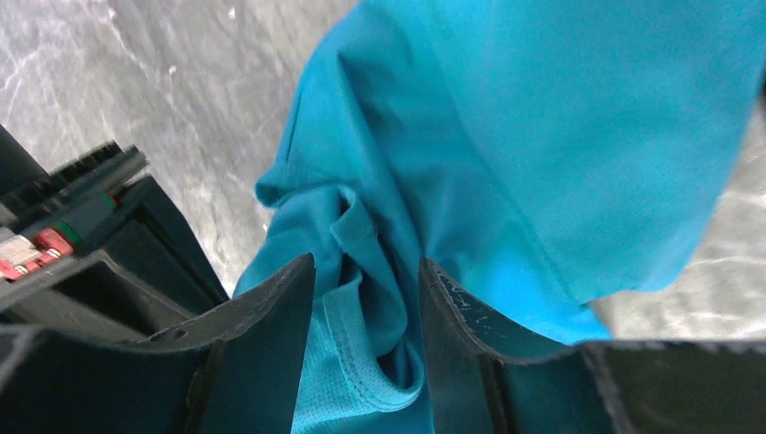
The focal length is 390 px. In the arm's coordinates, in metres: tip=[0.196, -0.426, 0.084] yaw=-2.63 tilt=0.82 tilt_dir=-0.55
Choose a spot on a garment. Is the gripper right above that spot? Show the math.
Garment: at (511, 139)
Spot straight below the gripper: (399, 247)
Offset right in the picture ≈ 0.042 m
Offset up in the picture ≈ 0.048 m
Picture right, in the arm's axes = (cos(yaw), sin(yaw)) = (cos(-2.63), sin(-2.63)) = (-0.872, -0.490)
Picture up, in the arm's axes = (-sin(yaw), cos(yaw)) = (0.490, -0.872)
Move = offset right * picture right + offset up * picture up = 0.042 * (-0.872, -0.490) + 0.048 * (0.490, -0.872) = (-0.013, -0.062) m
New position = tip + move = (0.196, -0.426) + (-0.013, -0.062) = (0.183, -0.488) m
Distance to move = sqrt((-0.013)^2 + (-0.062)^2) = 0.063 m
Lined up (within 0.02 m)? 0.063 >= 0.02, so no
